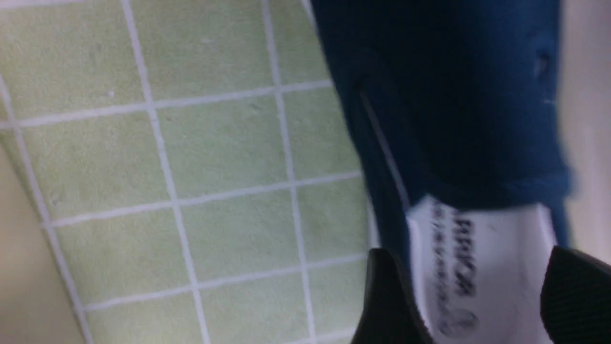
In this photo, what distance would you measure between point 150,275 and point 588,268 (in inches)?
6.13

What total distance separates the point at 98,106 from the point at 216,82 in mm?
44

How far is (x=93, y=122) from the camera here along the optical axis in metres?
0.160

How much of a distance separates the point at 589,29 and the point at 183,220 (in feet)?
0.573

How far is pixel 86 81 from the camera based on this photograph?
156 millimetres

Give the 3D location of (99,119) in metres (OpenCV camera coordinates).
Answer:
(-0.077, -0.022, 0.160)

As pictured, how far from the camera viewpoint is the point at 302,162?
0.589 ft

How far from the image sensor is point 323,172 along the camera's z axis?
18.3 centimetres

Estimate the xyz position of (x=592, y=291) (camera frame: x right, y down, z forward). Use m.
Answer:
(0.066, 0.026, 0.100)

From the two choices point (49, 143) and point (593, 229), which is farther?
point (593, 229)

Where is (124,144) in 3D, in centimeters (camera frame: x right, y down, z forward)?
(-7.0, -1.3, 16.5)

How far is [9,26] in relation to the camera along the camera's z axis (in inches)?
5.75

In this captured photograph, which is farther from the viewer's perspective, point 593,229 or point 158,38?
point 593,229

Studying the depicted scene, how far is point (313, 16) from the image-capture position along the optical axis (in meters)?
0.161

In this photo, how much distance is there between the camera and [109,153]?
164 mm

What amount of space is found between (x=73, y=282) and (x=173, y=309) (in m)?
0.042

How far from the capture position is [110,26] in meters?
0.152

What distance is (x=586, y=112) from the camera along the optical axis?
0.176 meters

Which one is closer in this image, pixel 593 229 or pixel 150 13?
pixel 150 13
